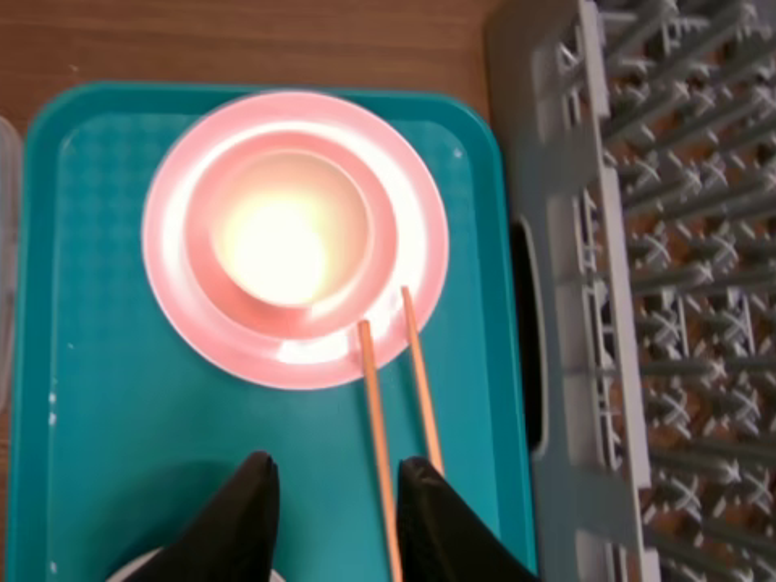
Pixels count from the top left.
Along the gripper's own axes, the grey dish rack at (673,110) is offset from the fingertips by 242 millimetres to the right, 24 millimetres up and 327 millimetres forward.
The arm's lateral step to align the jaws with the pink plate at (299,356) is 24 millimetres to the left.
In the gripper's forward direction, the gap from the tips to the teal tray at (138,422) measures 175 millimetres.
Along the gripper's pointing direction, the pink plate at (299,356) lies ahead of the fingertips by 196 millimetres.
The lateral move that lines the hand up with the teal tray is 120 millimetres to the left.
